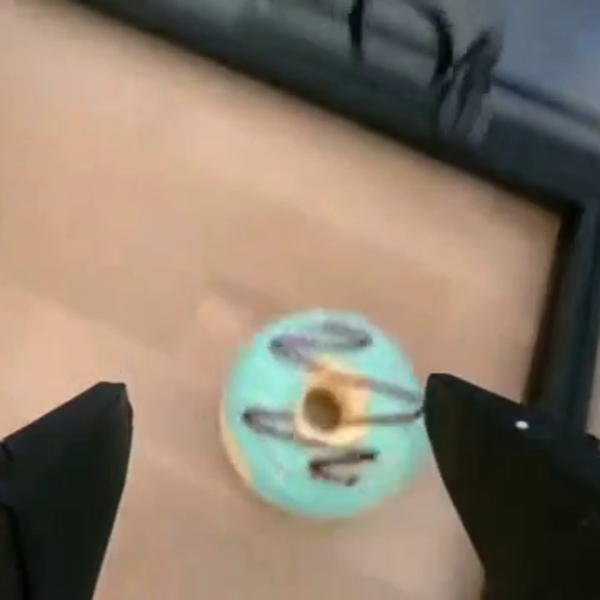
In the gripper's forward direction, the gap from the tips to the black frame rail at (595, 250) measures 6.2 inches.
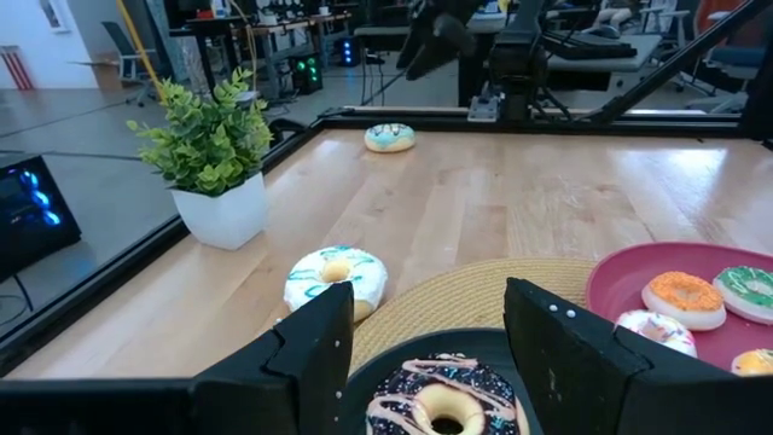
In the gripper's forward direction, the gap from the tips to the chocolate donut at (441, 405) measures 2.8 inches.
